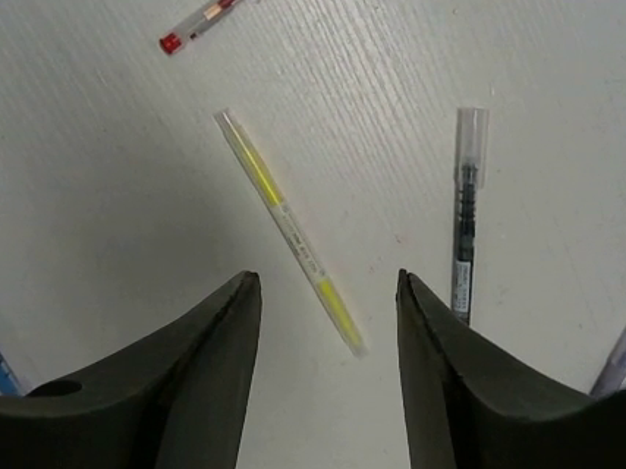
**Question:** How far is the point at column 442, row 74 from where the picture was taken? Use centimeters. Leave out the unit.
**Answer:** 29.3

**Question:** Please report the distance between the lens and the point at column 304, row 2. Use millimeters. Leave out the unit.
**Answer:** 277

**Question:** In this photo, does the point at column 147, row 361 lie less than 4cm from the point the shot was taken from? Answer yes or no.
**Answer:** no

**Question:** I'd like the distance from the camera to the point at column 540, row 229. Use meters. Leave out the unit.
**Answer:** 0.322

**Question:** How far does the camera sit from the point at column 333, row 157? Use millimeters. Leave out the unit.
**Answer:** 298

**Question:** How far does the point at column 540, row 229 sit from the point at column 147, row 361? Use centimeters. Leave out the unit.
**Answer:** 28.0

